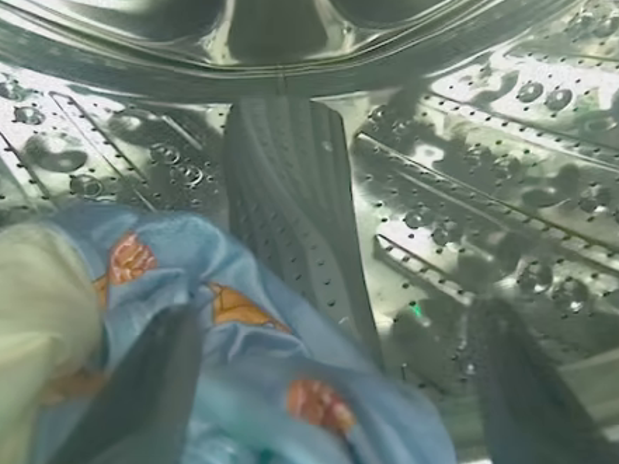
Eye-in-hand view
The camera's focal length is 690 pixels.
### Tell me how far into the scene pixel 127,79 sits, measured from the camera. Give it in m. Round it. Answer in JSON.
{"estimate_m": 0.38}

### Pick the nearer of pixel 550,156 and pixel 343,72. Answer in JSON.
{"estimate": "pixel 550,156"}

### Checking: how far is pixel 47,38 from my camera right now, in m? Round it. Answer in JSON.
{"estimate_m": 0.37}

### Can you tell how far pixel 190,2 is from the camera, in m? Round it. Answer in JSON.
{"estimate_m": 0.37}

### What's the range from the camera to pixel 24,135, in m? Round it. Answer in JSON.
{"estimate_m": 0.33}

### Estimate the distance that separates pixel 550,156 and pixel 569,146. Give it in m. Round it. Answer in JSON.
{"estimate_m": 0.01}

